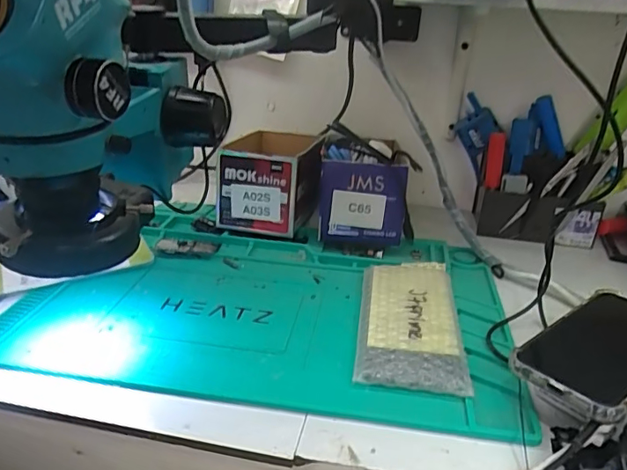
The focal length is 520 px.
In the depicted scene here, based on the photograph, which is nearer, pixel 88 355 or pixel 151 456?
pixel 151 456

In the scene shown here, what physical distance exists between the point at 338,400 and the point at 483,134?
1.408ft

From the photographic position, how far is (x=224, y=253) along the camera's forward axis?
1.936 ft

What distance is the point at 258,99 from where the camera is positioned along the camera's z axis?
2.461 feet

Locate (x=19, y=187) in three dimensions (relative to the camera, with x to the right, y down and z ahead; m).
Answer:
(-0.194, -0.031, 0.344)

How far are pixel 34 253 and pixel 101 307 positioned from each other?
0.15 m

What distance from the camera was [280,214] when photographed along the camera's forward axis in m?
0.60

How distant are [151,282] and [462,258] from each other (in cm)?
34.6

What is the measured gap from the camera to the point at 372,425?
0.37 m

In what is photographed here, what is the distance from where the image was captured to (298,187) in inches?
23.38

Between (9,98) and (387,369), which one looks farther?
(387,369)

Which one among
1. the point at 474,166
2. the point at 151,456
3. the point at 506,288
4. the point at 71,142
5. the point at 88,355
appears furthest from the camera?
the point at 474,166

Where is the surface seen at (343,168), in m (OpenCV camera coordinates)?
(0.033, -0.075, 0.583)

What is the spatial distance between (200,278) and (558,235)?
0.44m

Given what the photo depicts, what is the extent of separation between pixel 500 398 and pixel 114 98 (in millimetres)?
338

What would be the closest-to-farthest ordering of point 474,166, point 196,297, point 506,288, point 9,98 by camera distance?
point 9,98 → point 196,297 → point 506,288 → point 474,166

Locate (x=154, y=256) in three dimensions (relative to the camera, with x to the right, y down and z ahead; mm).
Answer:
(-174, 24, 569)

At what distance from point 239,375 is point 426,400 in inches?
5.66

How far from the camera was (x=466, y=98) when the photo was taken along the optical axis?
2.226 ft

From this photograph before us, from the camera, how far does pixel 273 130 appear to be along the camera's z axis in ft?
2.50

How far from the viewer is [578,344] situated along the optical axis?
1.505 ft

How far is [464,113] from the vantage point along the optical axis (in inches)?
27.96

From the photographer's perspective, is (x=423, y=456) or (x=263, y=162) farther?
(x=263, y=162)
